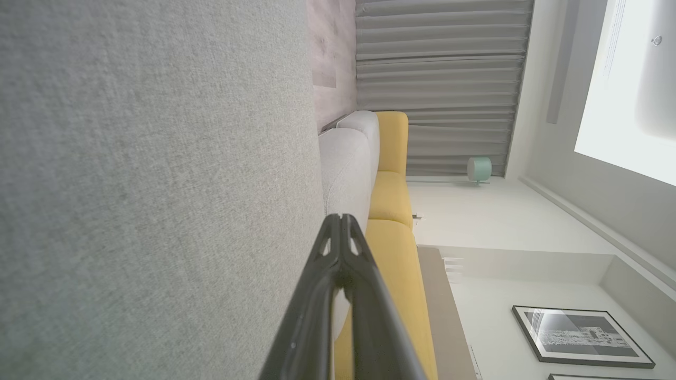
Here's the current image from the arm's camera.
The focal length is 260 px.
<question>I'd like the distance from the camera to the point at (338, 71). A rough figure will do. Use a full sentence.</question>
<answer>The point at (338, 71) appears at a camera distance of 2.3 m.</answer>
<question>Length of the straight line joining the point at (497, 330) and the point at (338, 71)? A rough figure will do. Use a full sentence.</question>
<answer>Measured in 3D, the distance from the point at (497, 330) to the point at (338, 71) is 2.3 m.</answer>
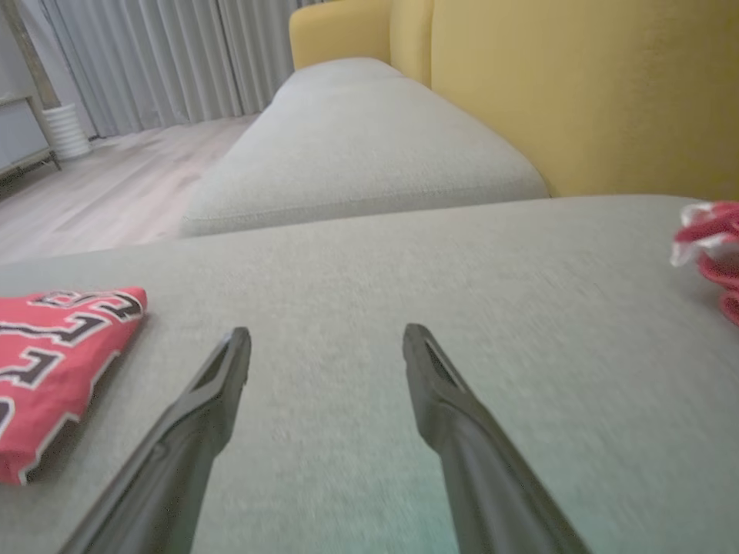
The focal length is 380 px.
<question>I'd like the distance from the camera to the point at (126, 176). A rough figure will do. Use a full sentence.</question>
<answer>The point at (126, 176) appears at a camera distance of 2.1 m.</answer>
<question>Length of the straight line joining the point at (154, 198) and the point at (249, 106)? A rough figure will do. Use a full sentence.</question>
<answer>Measured in 3D, the distance from the point at (154, 198) to the point at (249, 106) is 2.0 m.</answer>
